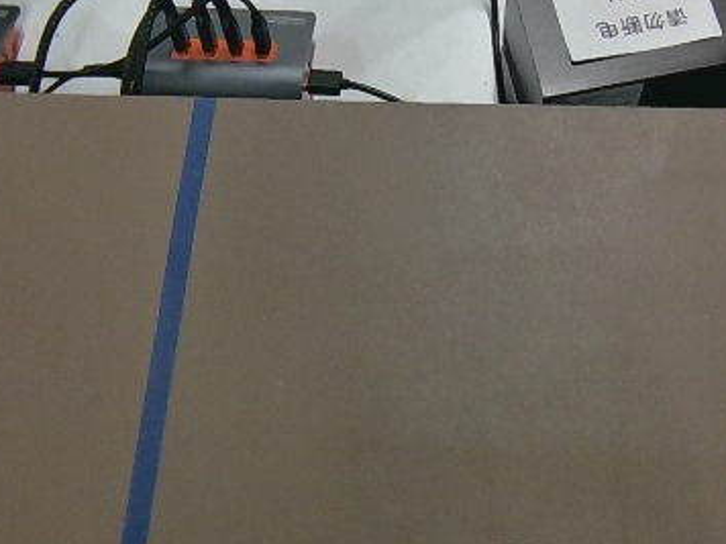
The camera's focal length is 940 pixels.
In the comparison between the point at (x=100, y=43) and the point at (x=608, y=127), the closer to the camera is the point at (x=608, y=127).
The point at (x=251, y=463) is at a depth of 37.6 cm.
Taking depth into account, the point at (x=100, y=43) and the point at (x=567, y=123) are 29.8 cm apart.
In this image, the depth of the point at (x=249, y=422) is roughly 38.2 cm.
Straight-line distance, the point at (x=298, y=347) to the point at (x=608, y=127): 16.7 cm.
